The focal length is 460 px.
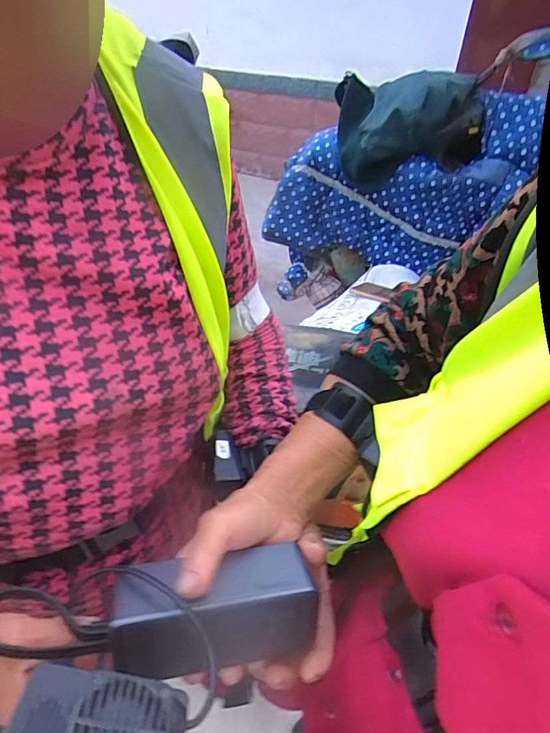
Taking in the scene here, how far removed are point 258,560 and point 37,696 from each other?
146mm

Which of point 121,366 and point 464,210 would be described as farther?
point 464,210

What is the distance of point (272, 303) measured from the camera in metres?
2.596

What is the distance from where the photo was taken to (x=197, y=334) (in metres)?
0.381

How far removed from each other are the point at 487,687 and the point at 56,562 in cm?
35.9

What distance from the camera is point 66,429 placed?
1.048ft

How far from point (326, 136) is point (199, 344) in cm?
127.8

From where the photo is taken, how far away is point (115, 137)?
13.15 inches

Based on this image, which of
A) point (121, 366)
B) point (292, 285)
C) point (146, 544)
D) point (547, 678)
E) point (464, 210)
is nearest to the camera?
point (547, 678)

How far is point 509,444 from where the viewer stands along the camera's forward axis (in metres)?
0.214

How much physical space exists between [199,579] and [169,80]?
1.170 ft

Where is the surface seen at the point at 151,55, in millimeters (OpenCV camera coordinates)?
(-92, -231, 340)

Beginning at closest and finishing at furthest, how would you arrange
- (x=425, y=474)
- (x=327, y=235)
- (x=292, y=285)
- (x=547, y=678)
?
(x=547, y=678), (x=425, y=474), (x=327, y=235), (x=292, y=285)

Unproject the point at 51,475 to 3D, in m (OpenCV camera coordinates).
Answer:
(-0.165, 0.080, 0.337)

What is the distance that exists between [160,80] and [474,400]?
320 mm

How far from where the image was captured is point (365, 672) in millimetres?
291

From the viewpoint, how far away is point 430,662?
0.263 metres

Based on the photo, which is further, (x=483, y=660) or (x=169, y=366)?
(x=169, y=366)

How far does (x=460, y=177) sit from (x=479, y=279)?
1213mm

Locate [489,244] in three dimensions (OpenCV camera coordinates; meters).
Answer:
(0.132, -0.075, 0.283)

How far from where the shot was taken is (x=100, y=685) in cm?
20.6

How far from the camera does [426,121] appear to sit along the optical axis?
128.4cm

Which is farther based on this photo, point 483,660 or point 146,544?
point 146,544
